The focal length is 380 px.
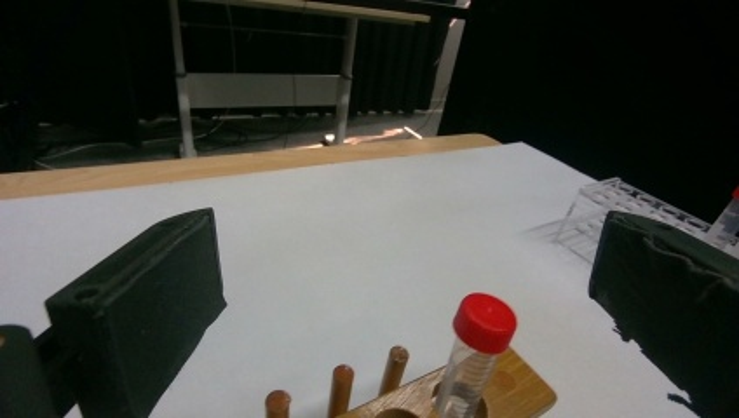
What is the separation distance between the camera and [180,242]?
2.80 inches

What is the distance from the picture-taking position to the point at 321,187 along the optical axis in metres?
0.462

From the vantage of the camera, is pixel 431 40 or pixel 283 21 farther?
pixel 431 40

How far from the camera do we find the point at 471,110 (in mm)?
1594

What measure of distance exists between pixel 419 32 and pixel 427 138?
6.594 ft

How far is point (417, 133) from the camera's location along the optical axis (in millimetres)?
2446

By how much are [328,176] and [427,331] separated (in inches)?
9.99

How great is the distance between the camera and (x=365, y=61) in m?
2.359

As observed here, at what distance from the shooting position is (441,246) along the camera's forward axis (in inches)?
15.54

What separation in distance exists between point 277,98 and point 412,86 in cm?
115.6

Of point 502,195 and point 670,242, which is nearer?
point 670,242

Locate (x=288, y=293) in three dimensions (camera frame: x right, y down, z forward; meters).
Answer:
(-0.066, 0.068, 0.307)

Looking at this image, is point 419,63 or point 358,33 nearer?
point 358,33

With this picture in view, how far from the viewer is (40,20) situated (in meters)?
1.417

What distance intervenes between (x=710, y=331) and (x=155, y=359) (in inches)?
3.65

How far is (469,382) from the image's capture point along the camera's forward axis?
0.454ft

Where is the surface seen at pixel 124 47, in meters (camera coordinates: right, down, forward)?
(-0.876, -0.579, 1.341)
